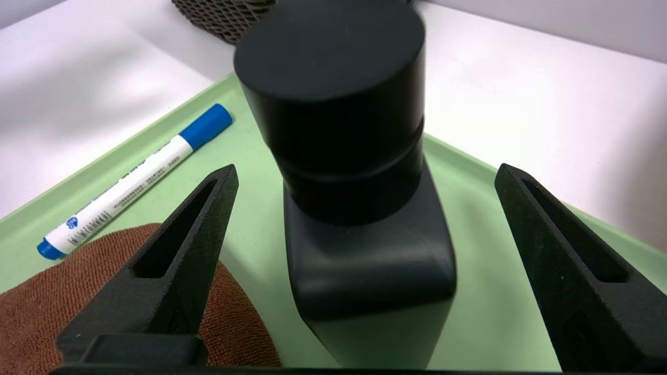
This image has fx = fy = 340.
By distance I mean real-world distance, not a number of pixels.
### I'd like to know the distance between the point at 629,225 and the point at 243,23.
Approximately 28.6 cm

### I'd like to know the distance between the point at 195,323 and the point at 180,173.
Approximately 18.0 cm

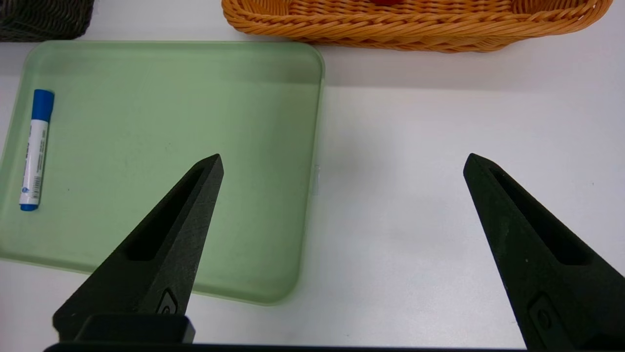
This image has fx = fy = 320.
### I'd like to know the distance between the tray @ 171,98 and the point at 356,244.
Approximately 26.5 cm

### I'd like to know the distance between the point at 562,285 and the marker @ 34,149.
Approximately 48.8 cm

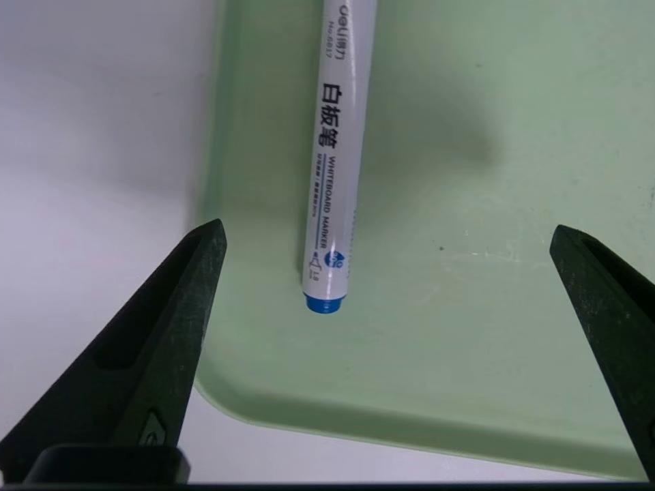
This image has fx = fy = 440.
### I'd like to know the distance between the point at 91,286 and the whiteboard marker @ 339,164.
Approximately 11.0 cm

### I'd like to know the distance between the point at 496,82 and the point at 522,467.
Approximately 17.6 cm

